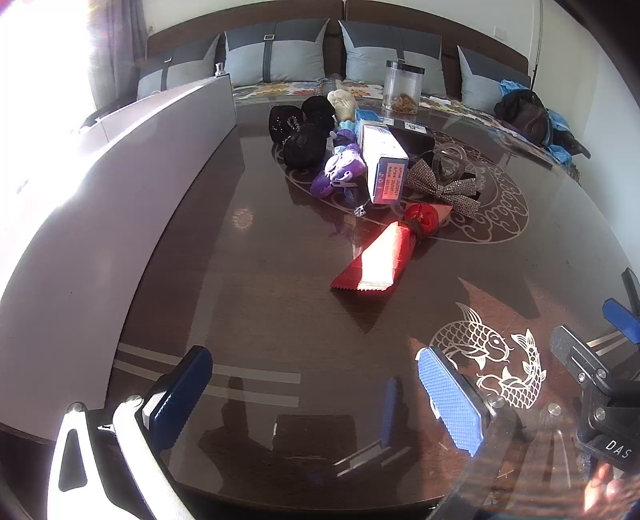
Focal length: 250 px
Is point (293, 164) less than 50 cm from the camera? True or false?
true
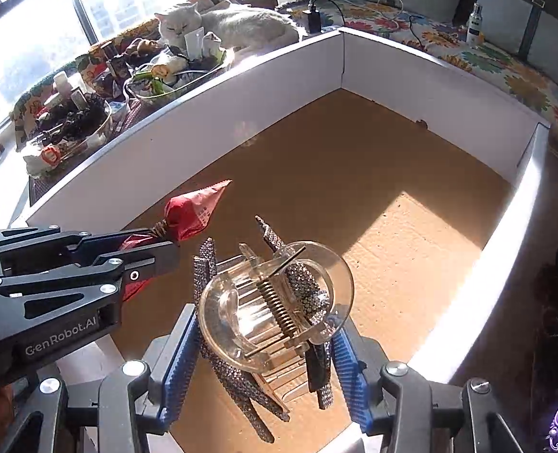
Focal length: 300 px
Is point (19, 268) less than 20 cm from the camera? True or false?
true
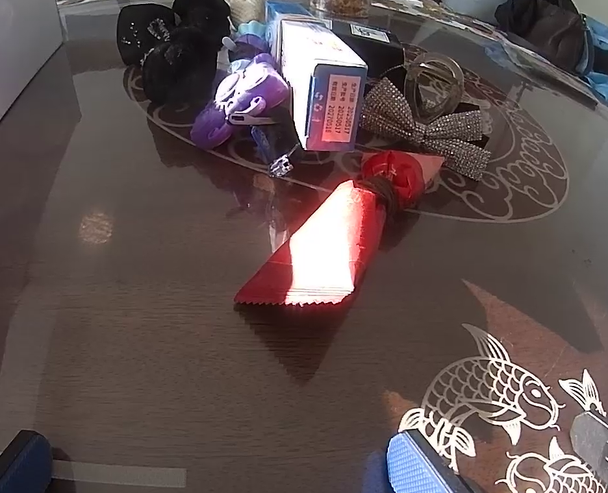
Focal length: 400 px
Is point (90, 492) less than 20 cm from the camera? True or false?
true
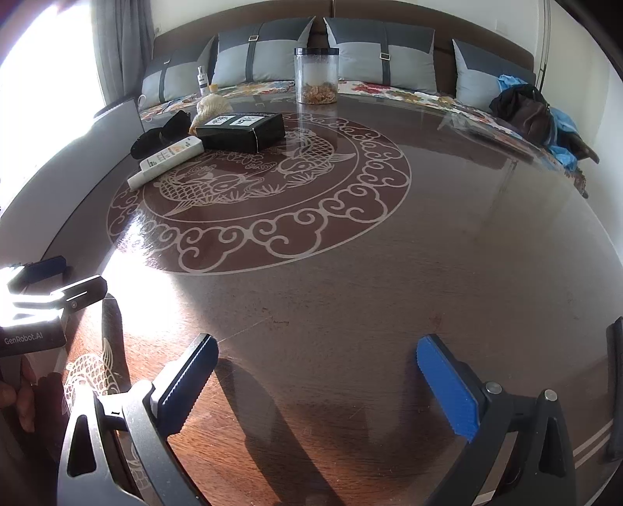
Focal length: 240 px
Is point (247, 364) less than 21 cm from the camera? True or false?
true
